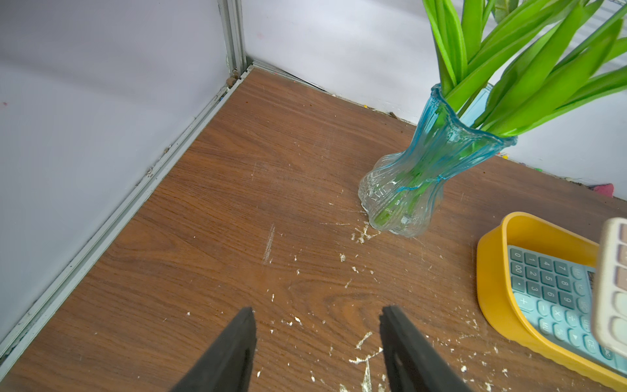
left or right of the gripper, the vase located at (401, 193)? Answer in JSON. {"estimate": "right"}
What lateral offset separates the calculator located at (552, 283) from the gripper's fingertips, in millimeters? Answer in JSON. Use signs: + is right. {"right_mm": 342}
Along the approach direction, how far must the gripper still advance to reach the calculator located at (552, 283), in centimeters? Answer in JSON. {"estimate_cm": 16.4}
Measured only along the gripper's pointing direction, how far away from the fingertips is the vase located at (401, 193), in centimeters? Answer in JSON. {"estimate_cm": 18.5}
